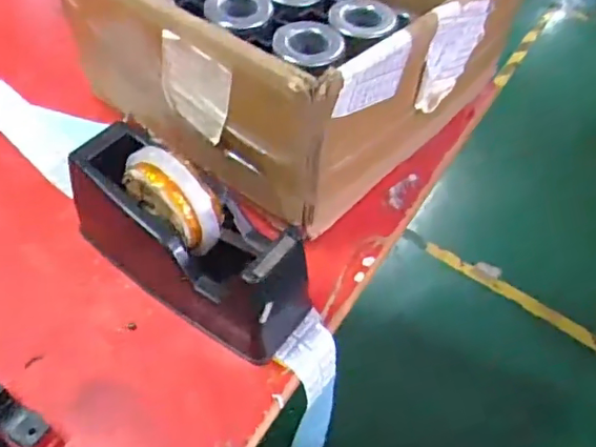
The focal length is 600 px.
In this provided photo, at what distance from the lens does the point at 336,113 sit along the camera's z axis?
39.9 cm

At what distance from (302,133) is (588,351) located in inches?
45.22

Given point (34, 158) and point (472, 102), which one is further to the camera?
point (472, 102)

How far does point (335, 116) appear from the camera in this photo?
400 millimetres

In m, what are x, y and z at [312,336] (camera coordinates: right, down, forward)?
(0.011, 0.087, 0.465)

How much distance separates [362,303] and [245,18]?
3.605ft

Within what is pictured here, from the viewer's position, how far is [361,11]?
0.523 m

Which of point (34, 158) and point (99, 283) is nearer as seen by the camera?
point (99, 283)

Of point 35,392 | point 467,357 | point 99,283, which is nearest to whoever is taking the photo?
point 35,392

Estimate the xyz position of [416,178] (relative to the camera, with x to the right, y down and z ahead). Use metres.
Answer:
(0.113, -0.043, 0.572)

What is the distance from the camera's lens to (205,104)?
0.456 meters

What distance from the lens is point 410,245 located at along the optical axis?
152.1cm

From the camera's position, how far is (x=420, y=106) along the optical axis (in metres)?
0.484

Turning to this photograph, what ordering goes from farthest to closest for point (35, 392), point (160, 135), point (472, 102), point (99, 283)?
point (472, 102) → point (160, 135) → point (99, 283) → point (35, 392)

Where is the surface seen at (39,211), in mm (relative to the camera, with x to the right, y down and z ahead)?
(-229, -10, 519)

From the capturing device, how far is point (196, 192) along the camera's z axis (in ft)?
1.366

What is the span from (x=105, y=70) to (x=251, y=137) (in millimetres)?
193

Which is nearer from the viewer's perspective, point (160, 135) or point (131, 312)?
point (131, 312)

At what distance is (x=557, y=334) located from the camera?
4.408 feet

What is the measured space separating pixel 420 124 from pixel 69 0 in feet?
1.054

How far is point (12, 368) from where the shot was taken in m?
0.438

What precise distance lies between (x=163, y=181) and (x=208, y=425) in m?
0.174

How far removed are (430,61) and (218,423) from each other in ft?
1.013
